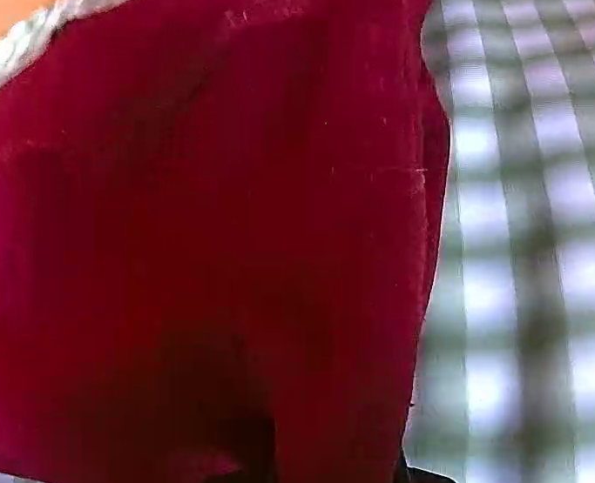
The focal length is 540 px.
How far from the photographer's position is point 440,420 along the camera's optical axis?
0.138 meters

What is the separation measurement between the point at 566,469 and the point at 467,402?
3.4 centimetres

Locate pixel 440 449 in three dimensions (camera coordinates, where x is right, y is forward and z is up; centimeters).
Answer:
(3.9, 13.5, -5.6)

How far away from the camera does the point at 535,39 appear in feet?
0.650

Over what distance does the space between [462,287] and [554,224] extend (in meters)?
0.035

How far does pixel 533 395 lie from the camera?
12.9 centimetres

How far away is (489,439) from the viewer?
5.11 inches

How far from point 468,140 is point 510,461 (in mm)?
109

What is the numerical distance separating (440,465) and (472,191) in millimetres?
87

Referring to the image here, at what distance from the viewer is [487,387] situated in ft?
0.447

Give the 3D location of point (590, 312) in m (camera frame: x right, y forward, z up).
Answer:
(0.080, 0.131, -0.018)

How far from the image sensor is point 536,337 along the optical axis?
5.34 inches

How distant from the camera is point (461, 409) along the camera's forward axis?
0.137 metres

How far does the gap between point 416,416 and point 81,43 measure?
0.308 metres

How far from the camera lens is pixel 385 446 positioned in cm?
10.3

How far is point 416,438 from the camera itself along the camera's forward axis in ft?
0.457

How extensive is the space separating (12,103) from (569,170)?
1.154 feet

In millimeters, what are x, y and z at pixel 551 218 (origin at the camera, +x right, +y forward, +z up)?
(77, 151, 8)
